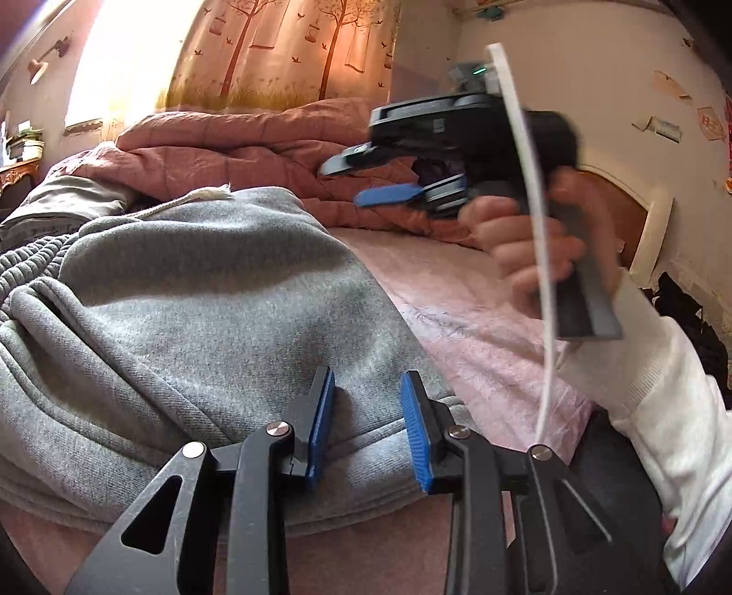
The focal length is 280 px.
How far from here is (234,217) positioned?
0.171 m

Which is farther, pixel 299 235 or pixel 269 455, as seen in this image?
pixel 299 235

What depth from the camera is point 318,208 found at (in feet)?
1.614

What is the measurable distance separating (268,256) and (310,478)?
0.137 meters

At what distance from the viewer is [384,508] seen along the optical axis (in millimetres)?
98

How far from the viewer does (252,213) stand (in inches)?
6.96

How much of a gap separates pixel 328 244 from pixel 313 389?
0.117 metres

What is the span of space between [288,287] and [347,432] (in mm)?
91

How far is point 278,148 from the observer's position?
461mm

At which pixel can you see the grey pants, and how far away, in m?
(197, 292), 0.138 m

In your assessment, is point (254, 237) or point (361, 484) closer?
point (361, 484)

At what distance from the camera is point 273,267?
0.168m

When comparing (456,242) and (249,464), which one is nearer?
(249,464)

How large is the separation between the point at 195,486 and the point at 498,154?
199mm

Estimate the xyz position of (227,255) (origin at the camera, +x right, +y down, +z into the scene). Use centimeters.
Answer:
(-8.3, -3.0, 15.4)

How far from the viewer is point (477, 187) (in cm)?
15.3

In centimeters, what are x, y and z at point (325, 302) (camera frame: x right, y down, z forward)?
(-2.2, -0.2, 15.9)

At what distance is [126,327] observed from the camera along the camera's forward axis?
10.0 cm
